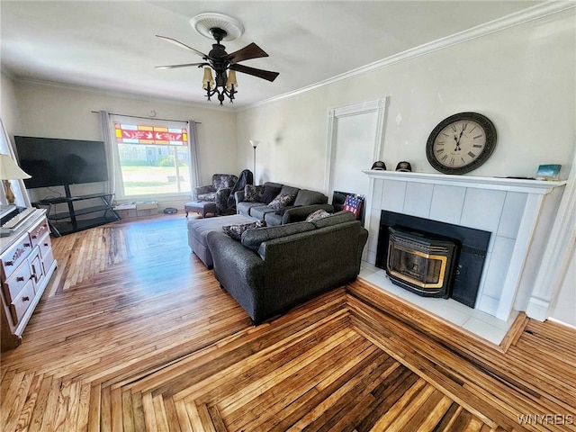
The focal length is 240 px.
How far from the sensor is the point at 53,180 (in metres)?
4.36

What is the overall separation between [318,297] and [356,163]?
2218 mm

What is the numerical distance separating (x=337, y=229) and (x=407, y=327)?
1089mm

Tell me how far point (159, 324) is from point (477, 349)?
8.87 ft

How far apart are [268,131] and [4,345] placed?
5.11 meters

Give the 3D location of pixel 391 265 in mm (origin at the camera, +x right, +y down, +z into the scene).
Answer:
(1267, 614, 2904)

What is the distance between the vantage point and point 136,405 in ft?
4.73

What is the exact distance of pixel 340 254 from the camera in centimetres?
258

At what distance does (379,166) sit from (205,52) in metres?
2.67

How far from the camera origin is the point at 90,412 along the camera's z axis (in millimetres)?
1390

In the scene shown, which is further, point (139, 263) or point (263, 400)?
point (139, 263)

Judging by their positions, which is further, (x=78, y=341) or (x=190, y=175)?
(x=190, y=175)

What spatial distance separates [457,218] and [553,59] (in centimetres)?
150

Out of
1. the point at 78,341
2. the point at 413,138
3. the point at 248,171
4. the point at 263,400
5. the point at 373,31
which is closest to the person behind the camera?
the point at 263,400

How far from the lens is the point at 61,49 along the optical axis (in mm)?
2967

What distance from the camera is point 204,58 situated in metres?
2.26

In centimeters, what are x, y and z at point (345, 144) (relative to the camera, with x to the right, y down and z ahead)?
(94, -118, 388)

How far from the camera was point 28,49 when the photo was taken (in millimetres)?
2953

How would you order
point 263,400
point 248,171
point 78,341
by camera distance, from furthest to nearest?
point 248,171 > point 78,341 > point 263,400

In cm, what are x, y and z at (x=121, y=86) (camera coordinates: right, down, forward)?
(-325, -253, 462)

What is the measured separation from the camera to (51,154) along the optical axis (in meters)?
4.32

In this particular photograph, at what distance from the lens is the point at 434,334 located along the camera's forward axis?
2.08 meters
